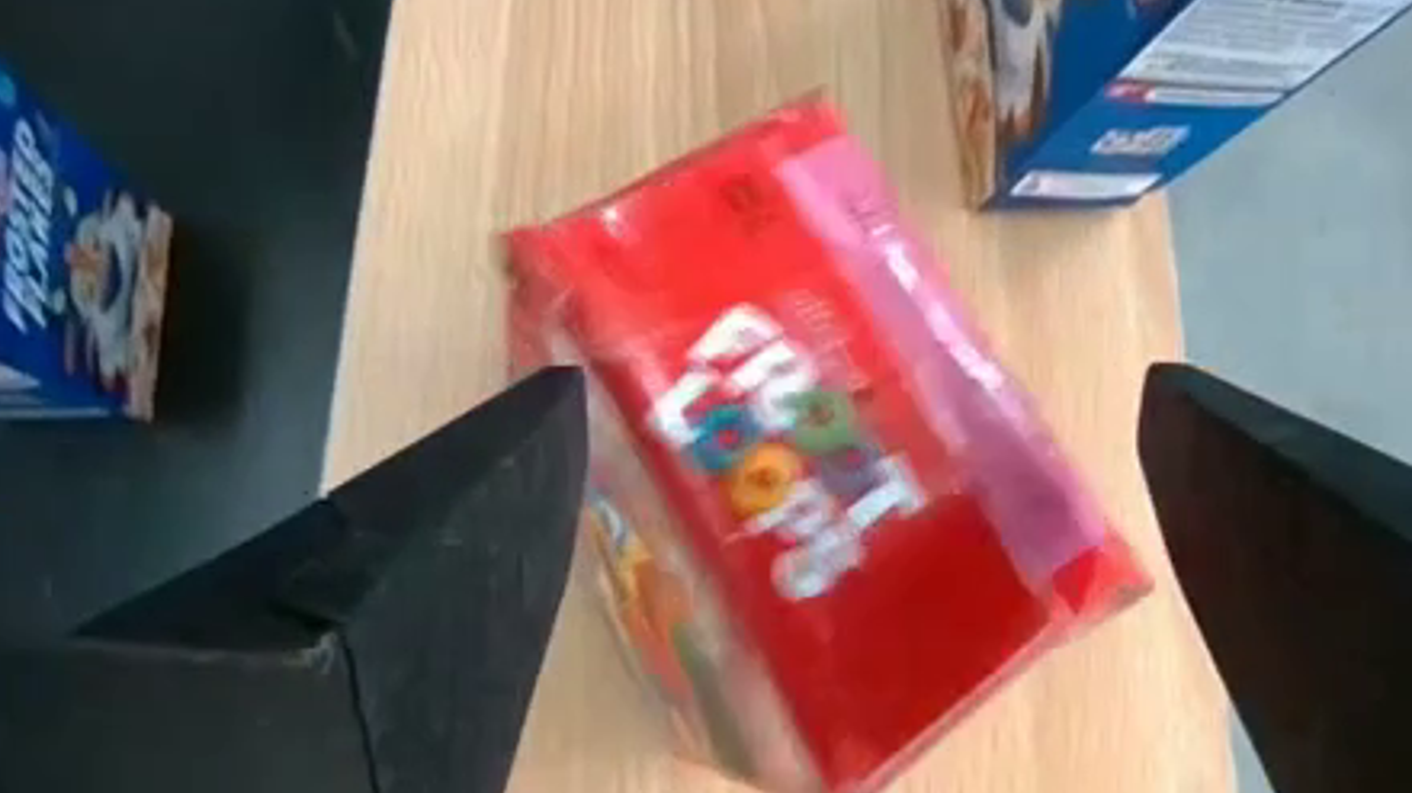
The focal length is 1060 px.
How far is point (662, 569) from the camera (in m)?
0.131
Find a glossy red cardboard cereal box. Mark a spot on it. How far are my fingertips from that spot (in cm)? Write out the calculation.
Where the fingertips would meet: at (902, 435), depth ≈ 10.9 cm
Glossy red cardboard cereal box: at (848, 537), depth ≈ 11.3 cm
Forward = object depth - fingertip depth = 11.3 - 10.9 = 0.4 cm
Right of the fingertips ≈ -0.5 cm
Down from the fingertips ≈ 1.2 cm
Straight-line distance = sqrt(forward^2 + right^2 + down^2) = sqrt(0.4^2 + (-0.5)^2 + 1.2^2) = 1.4 cm
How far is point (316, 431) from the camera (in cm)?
35.7
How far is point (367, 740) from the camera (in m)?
0.063
